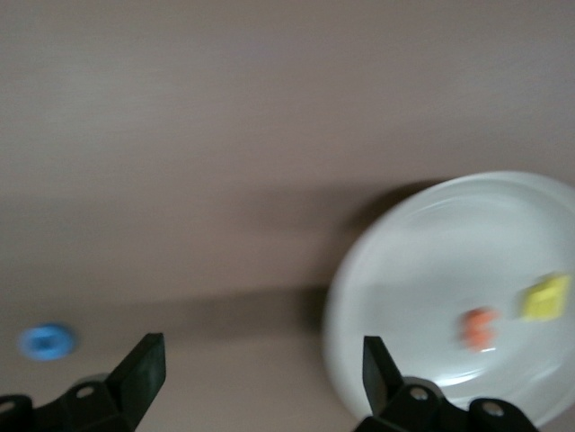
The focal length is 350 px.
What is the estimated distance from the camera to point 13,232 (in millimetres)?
223

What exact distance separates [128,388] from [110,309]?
14.1cm

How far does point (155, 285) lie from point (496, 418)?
20.6cm

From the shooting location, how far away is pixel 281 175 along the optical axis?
0.23 m

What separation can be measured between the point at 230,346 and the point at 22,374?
146 millimetres

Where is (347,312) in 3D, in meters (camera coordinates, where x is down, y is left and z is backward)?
(0.065, -0.039, -0.239)

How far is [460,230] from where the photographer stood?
0.776 feet

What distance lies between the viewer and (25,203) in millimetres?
220

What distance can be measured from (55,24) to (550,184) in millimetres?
333

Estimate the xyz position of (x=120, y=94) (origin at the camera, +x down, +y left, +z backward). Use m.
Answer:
(-0.075, 0.103, -0.211)

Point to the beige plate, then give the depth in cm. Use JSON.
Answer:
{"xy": [422, 297], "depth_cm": 24.5}

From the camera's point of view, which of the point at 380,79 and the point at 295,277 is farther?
the point at 295,277

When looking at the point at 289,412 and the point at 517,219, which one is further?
the point at 289,412

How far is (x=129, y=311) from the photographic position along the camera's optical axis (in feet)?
0.78

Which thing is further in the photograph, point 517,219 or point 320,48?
point 517,219

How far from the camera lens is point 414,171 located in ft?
0.76

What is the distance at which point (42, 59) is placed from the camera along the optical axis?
0.20 meters

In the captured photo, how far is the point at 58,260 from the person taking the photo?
229mm
